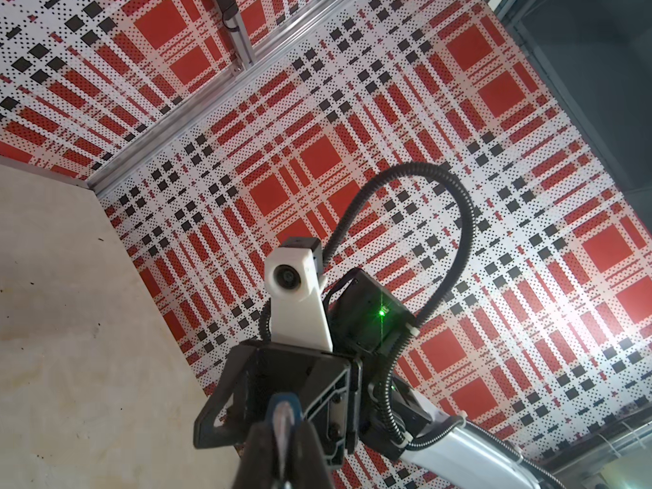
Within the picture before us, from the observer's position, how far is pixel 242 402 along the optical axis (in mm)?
221

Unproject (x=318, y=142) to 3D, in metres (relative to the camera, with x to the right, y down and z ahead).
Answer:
(-0.022, -0.213, 0.743)

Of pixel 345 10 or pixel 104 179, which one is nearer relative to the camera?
pixel 104 179

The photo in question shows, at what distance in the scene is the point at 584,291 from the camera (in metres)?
0.74

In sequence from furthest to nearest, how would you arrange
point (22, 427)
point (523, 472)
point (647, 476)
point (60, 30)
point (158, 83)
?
1. point (647, 476)
2. point (158, 83)
3. point (60, 30)
4. point (523, 472)
5. point (22, 427)

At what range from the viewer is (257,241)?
2.415 ft

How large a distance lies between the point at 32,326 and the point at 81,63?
1.317 feet

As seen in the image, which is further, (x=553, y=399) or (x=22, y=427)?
(x=553, y=399)

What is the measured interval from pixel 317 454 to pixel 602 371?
2.892 feet

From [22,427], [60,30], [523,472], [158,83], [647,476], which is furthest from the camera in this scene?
[647,476]

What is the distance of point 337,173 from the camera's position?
0.74 meters

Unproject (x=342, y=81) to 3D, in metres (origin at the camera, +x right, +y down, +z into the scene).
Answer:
(0.031, -0.339, 0.750)

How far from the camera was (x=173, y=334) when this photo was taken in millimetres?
727

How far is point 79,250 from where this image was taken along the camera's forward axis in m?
0.53

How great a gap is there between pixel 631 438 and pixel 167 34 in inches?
44.23

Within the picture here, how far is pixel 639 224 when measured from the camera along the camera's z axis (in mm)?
740

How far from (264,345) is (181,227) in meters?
0.59

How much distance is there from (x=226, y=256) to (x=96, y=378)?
36.5cm

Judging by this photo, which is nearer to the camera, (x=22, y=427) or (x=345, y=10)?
(x=22, y=427)

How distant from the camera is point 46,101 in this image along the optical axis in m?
0.50

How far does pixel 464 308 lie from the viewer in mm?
737

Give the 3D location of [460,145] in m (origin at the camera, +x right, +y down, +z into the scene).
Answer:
(0.278, -0.195, 0.746)

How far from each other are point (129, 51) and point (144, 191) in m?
0.30
